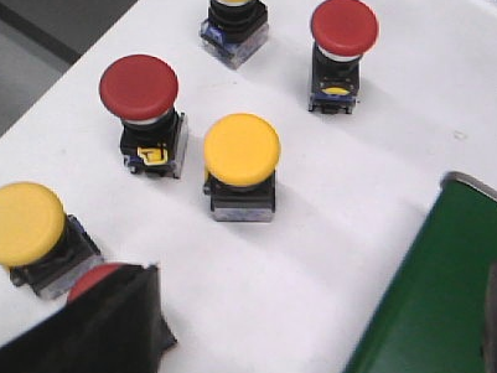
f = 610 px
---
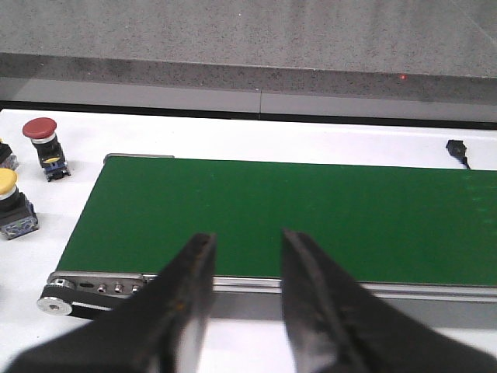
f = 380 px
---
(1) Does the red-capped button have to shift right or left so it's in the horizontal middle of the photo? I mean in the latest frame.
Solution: right
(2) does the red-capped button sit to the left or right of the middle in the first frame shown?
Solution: left
